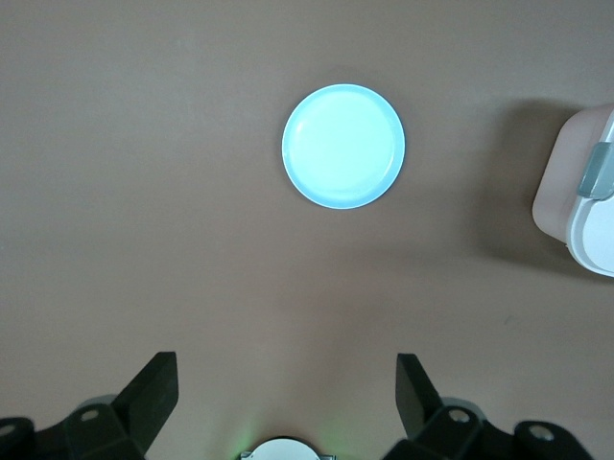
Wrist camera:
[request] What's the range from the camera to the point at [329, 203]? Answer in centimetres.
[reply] 58.5 centimetres
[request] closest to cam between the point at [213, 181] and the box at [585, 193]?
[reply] The box at [585, 193]
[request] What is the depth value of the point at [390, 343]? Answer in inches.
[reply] 25.9 inches
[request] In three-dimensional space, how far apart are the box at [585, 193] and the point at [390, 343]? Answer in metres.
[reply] 0.376 metres
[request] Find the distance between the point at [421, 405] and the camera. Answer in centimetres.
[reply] 11.5 centimetres
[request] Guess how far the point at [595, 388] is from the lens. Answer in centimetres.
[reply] 66.9 centimetres
